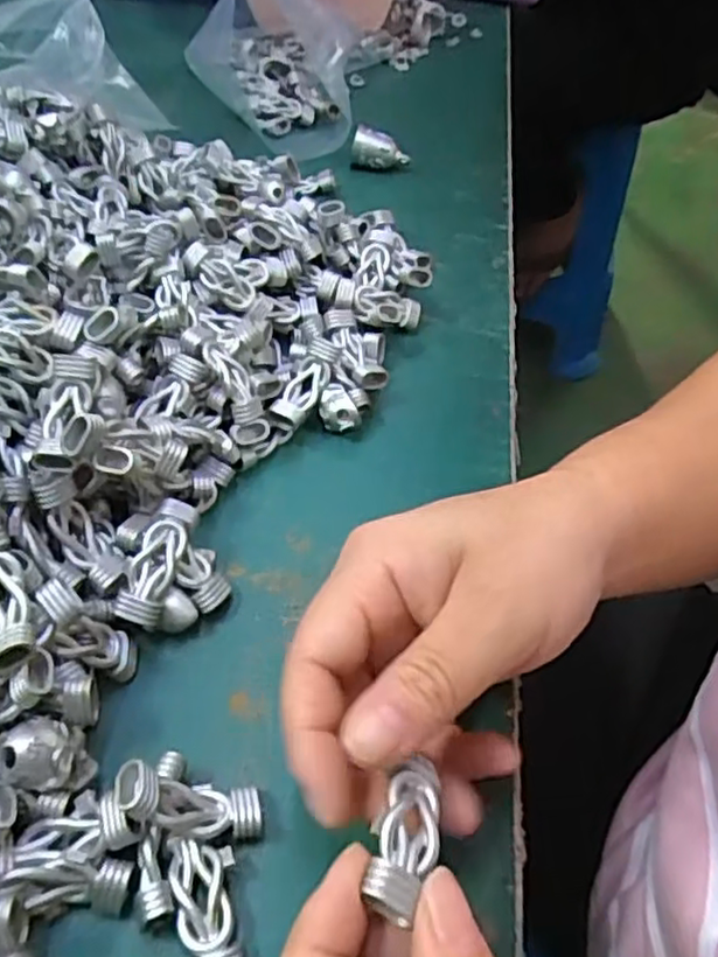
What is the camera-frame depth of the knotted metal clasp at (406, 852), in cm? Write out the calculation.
Opposite edges: (428, 760), (388, 921)
Real span parallel to the image plane ~ 4.0 cm
Span in pixels = sqrt((428 - 388)**2 + (921 - 760)**2) = 166 px
Focal length ~ 770 px
Distance = focal length * real span / span in pixels = 770 * 4.0 / 166 = 18.6 cm
